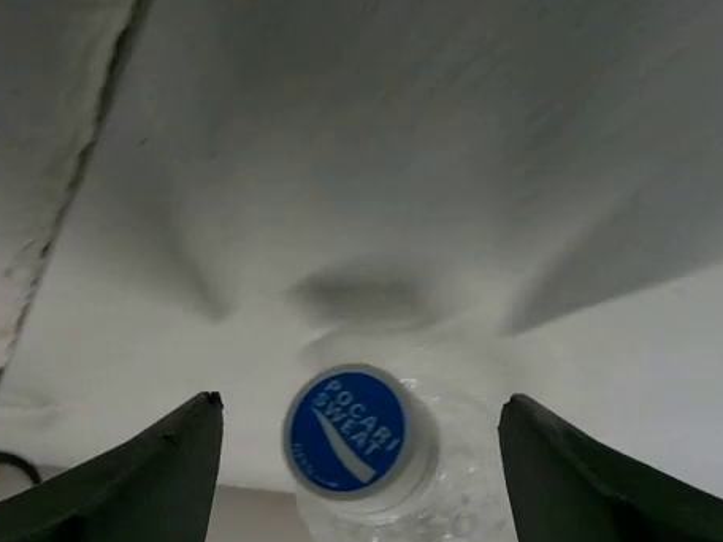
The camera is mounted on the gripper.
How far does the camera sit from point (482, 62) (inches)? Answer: 2.7
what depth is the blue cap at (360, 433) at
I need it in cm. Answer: 11.5
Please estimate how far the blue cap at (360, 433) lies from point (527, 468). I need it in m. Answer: 0.033
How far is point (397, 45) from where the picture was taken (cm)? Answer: 6.8
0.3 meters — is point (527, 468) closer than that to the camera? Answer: yes
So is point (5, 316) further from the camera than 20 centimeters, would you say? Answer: no
